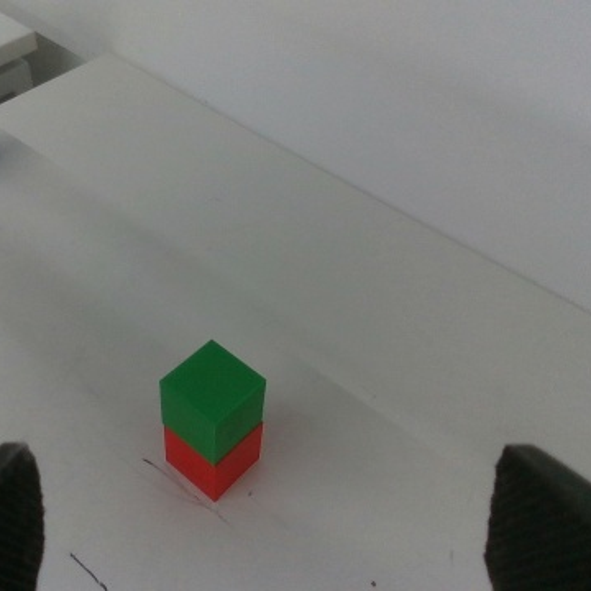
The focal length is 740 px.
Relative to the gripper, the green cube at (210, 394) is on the left.
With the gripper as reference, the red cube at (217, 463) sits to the left.
